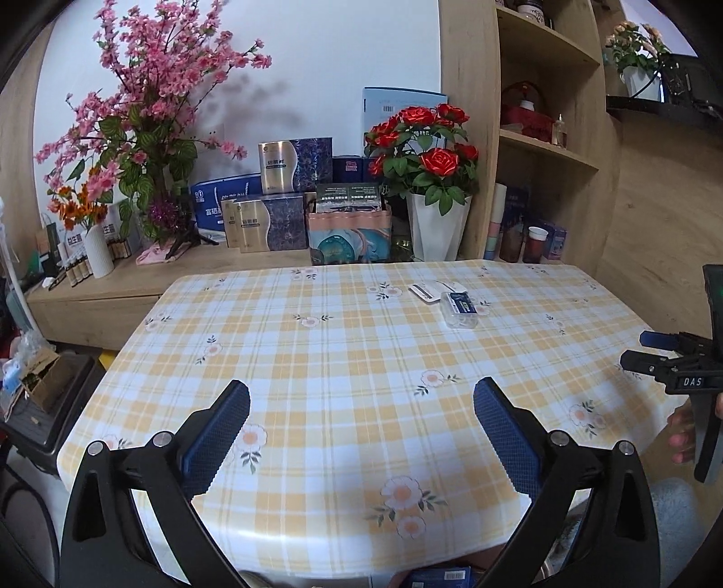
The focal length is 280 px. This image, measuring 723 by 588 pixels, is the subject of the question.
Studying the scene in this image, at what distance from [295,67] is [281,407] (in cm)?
99.3

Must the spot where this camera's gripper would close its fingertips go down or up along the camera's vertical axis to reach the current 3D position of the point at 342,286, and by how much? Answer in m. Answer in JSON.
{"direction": "up", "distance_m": 0.063}

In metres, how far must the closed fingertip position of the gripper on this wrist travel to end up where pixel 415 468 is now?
0.19

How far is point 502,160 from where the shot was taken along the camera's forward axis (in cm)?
84.9

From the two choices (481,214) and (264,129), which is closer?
(481,214)

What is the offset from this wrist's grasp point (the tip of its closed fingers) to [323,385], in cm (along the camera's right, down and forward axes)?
(-4.6, 7.4, 21.2)

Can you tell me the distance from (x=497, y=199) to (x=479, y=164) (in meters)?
0.11

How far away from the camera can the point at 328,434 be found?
0.28 m

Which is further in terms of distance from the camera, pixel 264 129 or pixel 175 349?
pixel 264 129

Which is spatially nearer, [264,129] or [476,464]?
[476,464]

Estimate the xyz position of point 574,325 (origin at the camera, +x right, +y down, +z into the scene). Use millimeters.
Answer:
(443, 51, 446)

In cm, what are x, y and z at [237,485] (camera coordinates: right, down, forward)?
(-12.3, 18.6, 21.6)

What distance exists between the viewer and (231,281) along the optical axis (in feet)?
1.91

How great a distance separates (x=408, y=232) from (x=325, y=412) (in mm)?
713

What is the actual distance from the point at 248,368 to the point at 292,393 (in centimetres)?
8.2

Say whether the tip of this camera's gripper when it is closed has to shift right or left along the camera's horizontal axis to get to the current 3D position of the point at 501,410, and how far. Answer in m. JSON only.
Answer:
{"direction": "right", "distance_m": 0.051}

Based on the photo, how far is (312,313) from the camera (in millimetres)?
479

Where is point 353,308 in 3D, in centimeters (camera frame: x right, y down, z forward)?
(-1.1, 1.4, 49.6)

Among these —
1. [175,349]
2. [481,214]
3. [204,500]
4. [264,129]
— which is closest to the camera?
[204,500]

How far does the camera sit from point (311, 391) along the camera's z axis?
0.34 metres

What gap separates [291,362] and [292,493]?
0.19 m

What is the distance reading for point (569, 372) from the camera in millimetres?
340

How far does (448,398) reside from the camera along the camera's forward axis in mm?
323

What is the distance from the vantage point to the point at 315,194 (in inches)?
29.54

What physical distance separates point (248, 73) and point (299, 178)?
1.589ft

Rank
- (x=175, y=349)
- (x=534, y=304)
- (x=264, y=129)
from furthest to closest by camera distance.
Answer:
(x=264, y=129) > (x=534, y=304) > (x=175, y=349)

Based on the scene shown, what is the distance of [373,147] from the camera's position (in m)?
0.71
